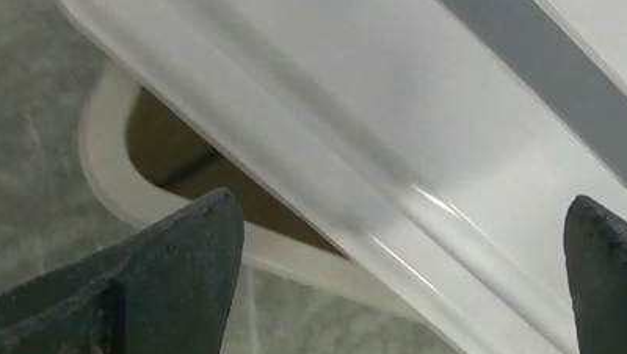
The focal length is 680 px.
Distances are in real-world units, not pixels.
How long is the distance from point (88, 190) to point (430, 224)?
0.657 ft

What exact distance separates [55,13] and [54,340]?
323 mm

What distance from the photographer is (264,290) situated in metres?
0.378

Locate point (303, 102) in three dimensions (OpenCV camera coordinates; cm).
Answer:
(-0.3, -2.4, 22.1)

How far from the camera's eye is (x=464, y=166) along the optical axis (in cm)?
23.8

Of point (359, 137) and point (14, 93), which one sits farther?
point (14, 93)

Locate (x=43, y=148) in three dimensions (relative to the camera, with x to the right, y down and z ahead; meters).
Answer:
(-0.131, -0.015, 0.360)

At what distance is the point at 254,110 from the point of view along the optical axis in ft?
0.702

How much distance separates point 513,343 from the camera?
0.233m

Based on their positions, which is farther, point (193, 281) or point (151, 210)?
point (151, 210)

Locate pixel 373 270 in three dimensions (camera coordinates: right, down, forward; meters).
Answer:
(0.020, 0.030, 0.223)

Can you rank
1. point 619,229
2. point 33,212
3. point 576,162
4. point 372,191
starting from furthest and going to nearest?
point 33,212, point 576,162, point 372,191, point 619,229

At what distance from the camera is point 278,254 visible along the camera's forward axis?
235 mm

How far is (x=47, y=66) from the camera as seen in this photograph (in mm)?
365

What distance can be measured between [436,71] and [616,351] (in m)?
0.151

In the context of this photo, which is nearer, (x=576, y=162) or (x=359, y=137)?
(x=359, y=137)

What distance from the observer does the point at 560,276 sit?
9.63 inches

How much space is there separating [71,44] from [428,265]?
237 mm

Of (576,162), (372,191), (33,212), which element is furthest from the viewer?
(33,212)

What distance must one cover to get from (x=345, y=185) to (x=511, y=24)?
9.4 centimetres

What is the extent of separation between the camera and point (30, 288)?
0.326ft

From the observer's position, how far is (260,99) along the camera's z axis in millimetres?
215

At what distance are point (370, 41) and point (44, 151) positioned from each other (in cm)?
20.1
